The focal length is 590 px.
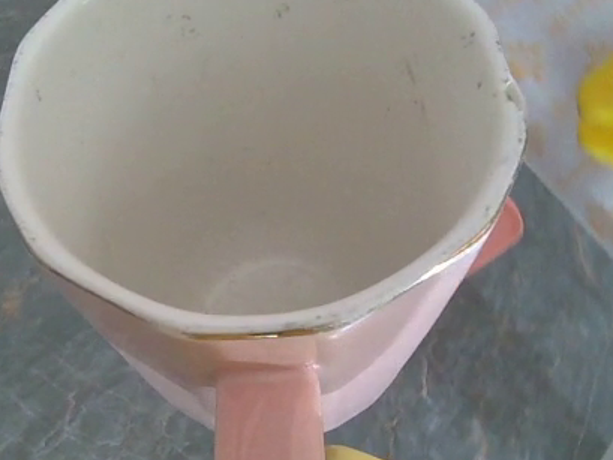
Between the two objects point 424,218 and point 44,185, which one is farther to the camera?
point 424,218

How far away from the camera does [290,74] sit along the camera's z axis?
0.445ft

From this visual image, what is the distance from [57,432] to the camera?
33.1 centimetres

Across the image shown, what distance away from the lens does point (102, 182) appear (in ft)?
0.391

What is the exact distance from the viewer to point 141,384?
368 mm

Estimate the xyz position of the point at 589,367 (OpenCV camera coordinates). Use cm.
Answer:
(26.4, 12.9, 56.2)

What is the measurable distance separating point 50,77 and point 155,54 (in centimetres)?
2.9

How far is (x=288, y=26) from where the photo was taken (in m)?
0.128

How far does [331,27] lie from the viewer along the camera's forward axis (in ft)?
0.415

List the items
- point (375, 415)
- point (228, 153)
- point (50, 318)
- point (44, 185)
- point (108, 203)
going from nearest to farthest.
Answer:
point (44, 185), point (108, 203), point (228, 153), point (50, 318), point (375, 415)

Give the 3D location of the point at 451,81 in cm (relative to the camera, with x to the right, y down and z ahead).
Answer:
(2.6, -2.7, 11.1)

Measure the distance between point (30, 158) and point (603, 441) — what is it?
0.559 metres

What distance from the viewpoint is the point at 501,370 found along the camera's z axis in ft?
1.679

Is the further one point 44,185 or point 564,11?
point 564,11

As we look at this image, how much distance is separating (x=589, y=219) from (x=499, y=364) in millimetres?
340

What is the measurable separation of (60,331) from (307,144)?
0.926ft

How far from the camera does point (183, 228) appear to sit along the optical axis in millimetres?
149

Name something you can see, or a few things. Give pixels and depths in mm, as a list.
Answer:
- pink mug (252, 132): 145 mm
